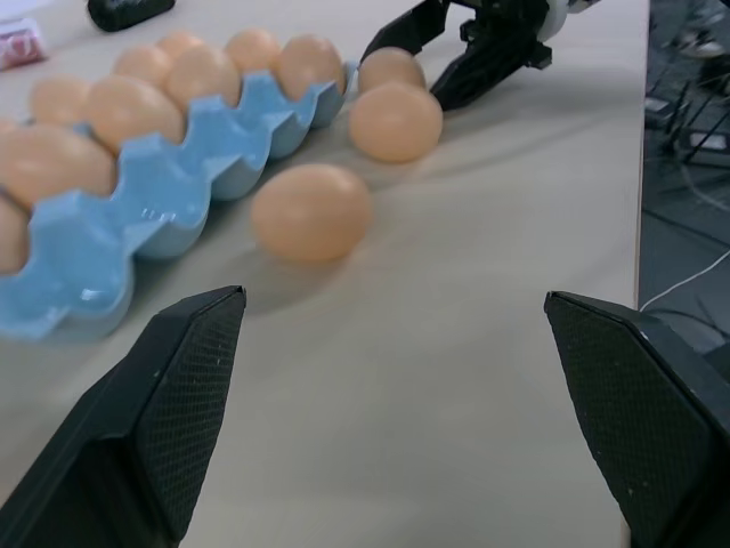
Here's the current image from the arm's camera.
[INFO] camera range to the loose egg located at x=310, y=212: 17cm
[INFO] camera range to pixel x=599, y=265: 17cm
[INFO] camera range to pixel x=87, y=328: 16cm
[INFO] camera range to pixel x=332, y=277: 18cm
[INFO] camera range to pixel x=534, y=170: 23cm
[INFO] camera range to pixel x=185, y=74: 24cm
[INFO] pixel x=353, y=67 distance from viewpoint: 28cm
